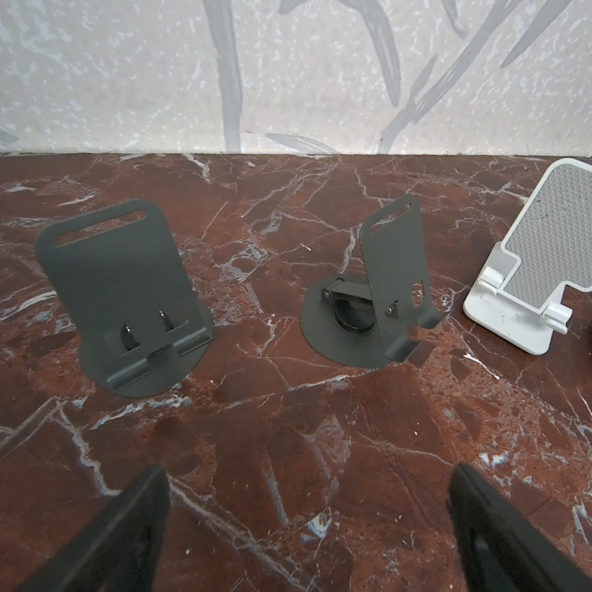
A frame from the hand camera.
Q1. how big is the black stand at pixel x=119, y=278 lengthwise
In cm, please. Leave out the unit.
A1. 11.0

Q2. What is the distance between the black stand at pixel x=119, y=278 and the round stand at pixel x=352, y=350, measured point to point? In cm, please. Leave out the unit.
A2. 15.3

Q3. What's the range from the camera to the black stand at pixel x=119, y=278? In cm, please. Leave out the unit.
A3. 17.1

